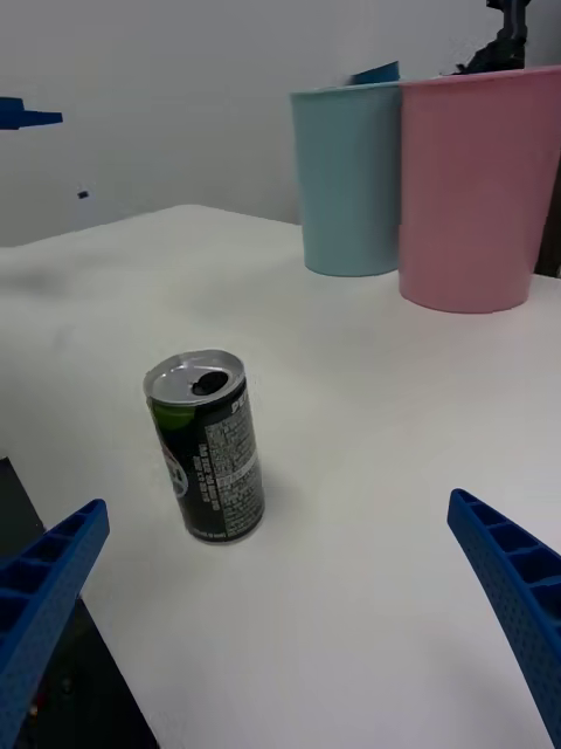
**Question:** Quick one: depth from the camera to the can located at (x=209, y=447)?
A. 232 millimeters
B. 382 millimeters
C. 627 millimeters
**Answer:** A

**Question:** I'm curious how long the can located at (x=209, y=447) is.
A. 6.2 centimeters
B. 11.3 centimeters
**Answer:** B

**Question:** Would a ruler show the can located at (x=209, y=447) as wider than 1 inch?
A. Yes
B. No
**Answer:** A

